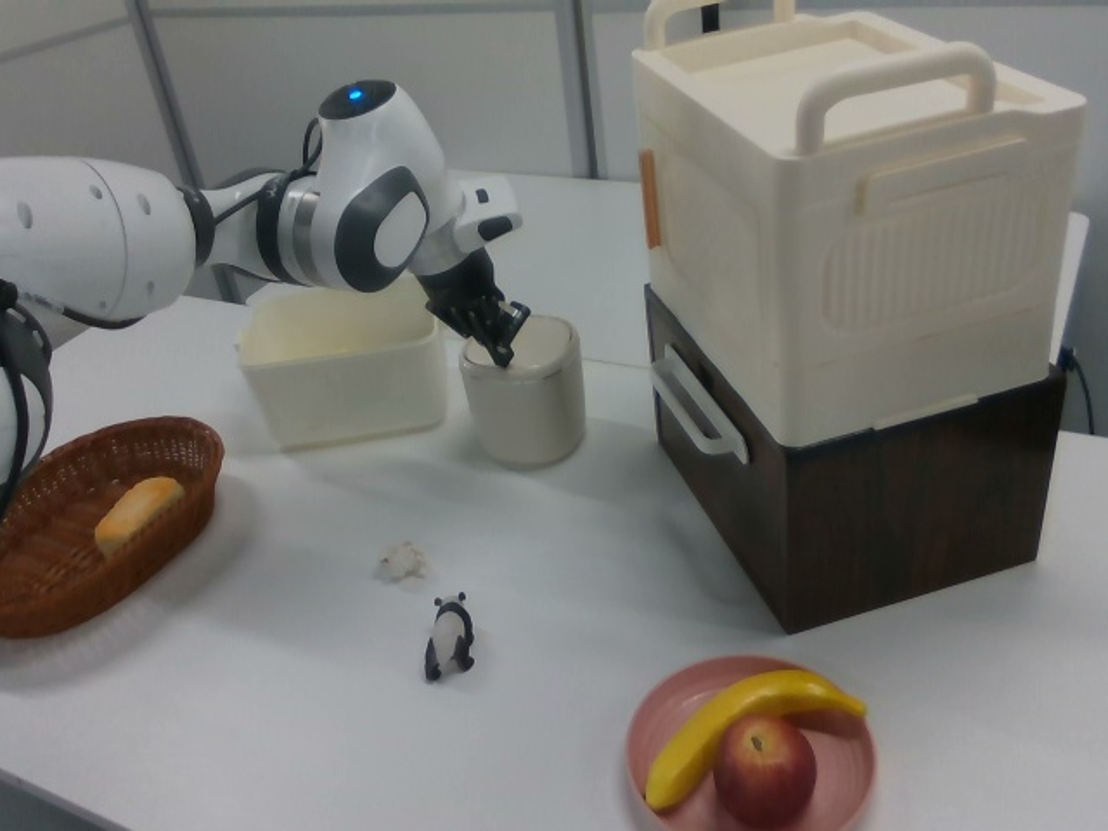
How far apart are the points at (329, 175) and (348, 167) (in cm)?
1.8
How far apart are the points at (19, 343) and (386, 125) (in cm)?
38.9
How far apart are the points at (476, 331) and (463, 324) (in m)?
0.02
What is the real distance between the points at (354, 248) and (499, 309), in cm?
22.9
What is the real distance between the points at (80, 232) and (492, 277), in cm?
46.6
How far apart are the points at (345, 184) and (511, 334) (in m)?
0.27
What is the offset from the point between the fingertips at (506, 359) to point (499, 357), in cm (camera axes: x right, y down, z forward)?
-0.6, -0.1, -2.2
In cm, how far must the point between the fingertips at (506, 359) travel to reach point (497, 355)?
2.6
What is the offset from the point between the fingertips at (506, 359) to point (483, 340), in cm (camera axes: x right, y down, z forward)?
-2.2, -1.8, -3.7
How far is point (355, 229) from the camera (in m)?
0.86
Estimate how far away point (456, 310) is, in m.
1.08
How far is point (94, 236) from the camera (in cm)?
64.5
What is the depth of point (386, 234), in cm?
87.4
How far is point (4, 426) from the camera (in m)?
0.56
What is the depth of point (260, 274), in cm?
93.0
